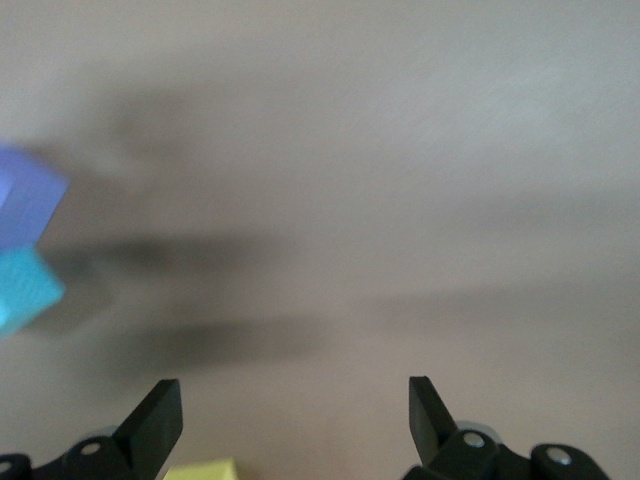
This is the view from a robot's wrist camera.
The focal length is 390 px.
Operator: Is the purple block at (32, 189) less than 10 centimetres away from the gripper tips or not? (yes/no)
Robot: no
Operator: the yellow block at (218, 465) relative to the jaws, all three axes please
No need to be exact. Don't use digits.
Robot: left: eight centimetres, then down: seventeen centimetres, then forward: seventeen centimetres
